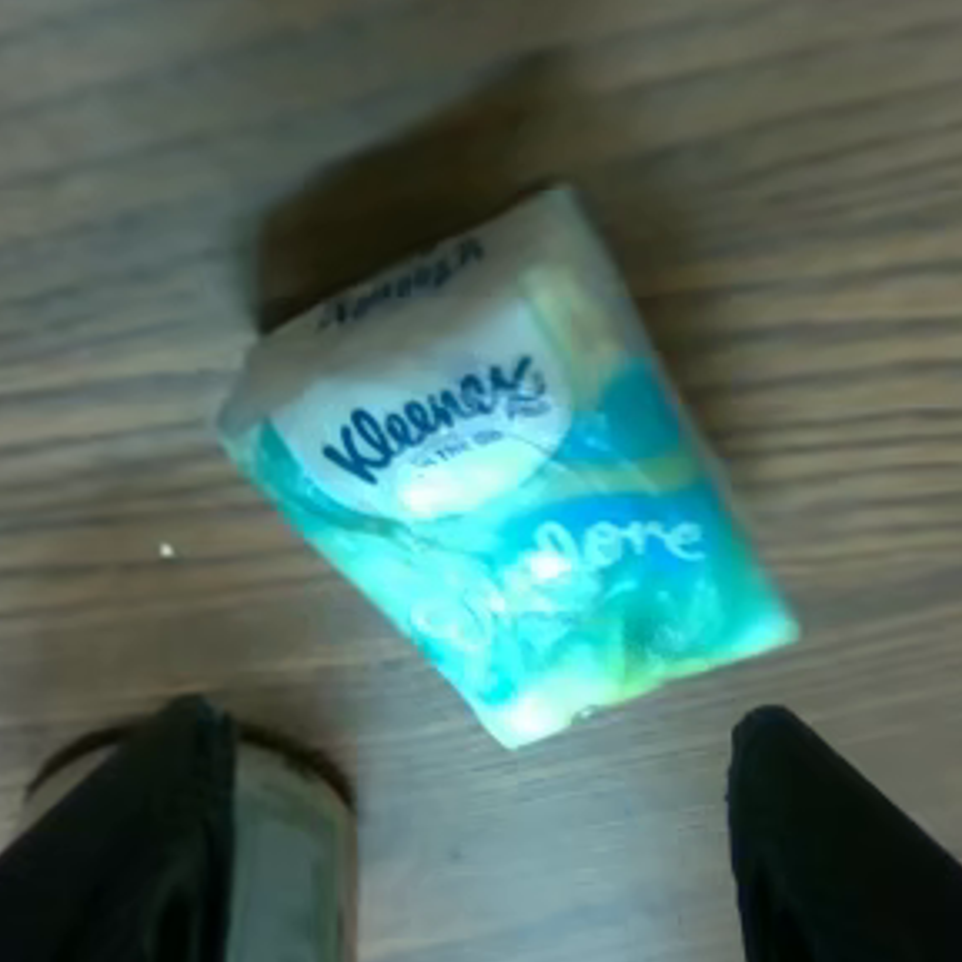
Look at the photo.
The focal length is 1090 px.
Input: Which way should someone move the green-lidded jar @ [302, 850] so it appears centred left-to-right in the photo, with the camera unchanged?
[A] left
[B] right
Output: [B]
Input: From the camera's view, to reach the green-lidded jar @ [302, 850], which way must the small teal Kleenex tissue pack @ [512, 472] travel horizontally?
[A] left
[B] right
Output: [A]
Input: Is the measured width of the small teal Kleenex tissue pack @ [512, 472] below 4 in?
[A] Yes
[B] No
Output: [A]
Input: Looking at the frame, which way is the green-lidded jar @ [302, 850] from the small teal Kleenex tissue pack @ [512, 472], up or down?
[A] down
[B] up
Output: [A]
